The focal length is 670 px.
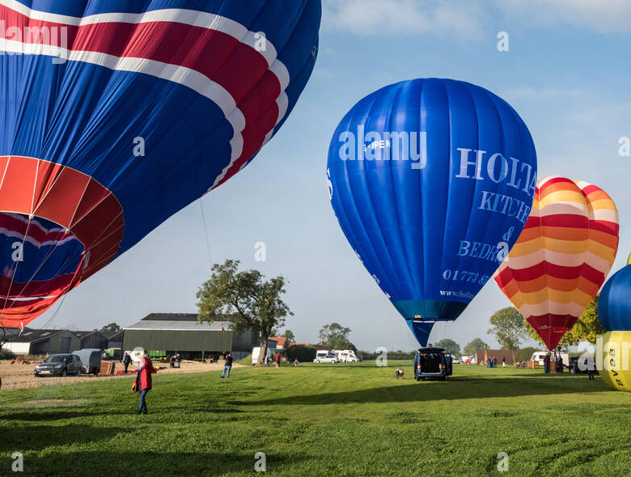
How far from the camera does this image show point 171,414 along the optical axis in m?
16.7

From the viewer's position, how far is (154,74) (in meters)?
14.0

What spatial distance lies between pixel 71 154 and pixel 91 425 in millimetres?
5489

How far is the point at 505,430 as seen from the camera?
13.1 m

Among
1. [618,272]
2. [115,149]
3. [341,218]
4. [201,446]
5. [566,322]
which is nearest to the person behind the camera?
[201,446]

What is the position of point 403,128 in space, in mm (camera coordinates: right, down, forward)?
(3485, -4343, 26112)

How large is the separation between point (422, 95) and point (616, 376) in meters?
12.9

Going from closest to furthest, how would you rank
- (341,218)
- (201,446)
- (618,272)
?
(201,446)
(618,272)
(341,218)

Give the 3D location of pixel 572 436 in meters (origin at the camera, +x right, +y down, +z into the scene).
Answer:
(4.66, 3.60, 12.07)

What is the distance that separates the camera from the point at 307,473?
30.3ft

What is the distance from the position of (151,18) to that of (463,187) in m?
14.7

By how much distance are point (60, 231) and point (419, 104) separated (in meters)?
16.2

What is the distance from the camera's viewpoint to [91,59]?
44.3ft

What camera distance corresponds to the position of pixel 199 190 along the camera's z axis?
17035 mm

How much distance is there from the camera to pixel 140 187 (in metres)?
14.9

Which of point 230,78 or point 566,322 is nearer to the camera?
point 230,78

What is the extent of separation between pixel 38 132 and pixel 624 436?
12433 mm

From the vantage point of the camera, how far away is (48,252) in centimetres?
1423

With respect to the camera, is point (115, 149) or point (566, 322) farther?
point (566, 322)

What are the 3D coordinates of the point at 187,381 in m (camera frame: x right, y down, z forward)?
(-5.93, 6.64, 32.93)

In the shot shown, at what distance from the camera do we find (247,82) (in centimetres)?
1586

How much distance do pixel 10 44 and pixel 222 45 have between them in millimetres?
4121

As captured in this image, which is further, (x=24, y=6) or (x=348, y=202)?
(x=348, y=202)
